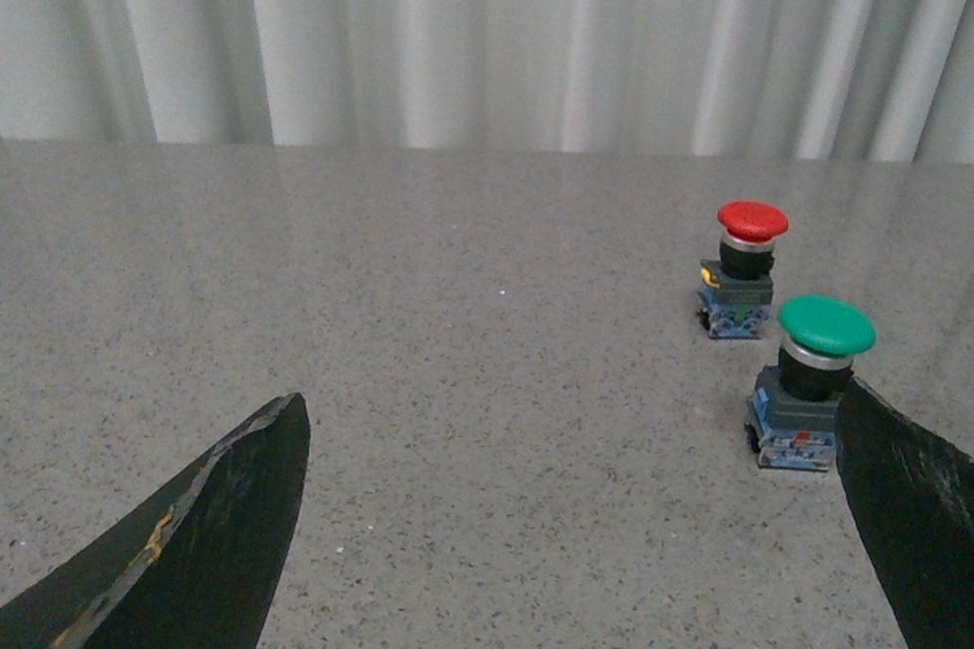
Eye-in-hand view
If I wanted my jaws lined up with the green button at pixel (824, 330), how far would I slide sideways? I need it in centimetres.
Maybe 11.9 centimetres right.
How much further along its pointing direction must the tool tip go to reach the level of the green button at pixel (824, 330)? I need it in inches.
Still 5.1 inches.
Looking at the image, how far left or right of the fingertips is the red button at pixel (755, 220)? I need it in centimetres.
Approximately 12.8 centimetres right.
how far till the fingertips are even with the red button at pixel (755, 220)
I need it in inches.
9.2 inches ahead.
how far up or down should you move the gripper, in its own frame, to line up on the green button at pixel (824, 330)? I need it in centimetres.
It's 7.6 centimetres down.
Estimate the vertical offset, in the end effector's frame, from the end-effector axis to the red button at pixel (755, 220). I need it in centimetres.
Move the gripper 7.7 centimetres down.
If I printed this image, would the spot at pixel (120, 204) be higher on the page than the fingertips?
Yes.
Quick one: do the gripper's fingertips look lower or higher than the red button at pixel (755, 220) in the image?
The gripper's fingertips are lower in the image.
